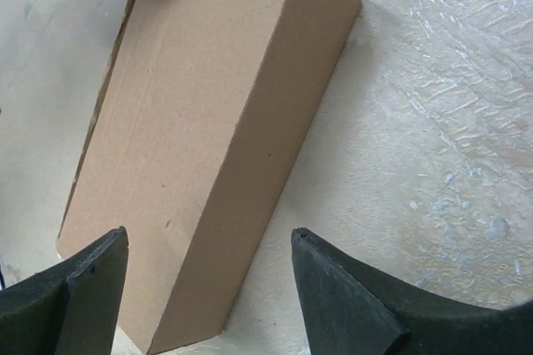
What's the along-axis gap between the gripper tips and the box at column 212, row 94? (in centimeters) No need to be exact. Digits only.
5
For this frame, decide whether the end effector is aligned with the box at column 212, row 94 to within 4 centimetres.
Yes.
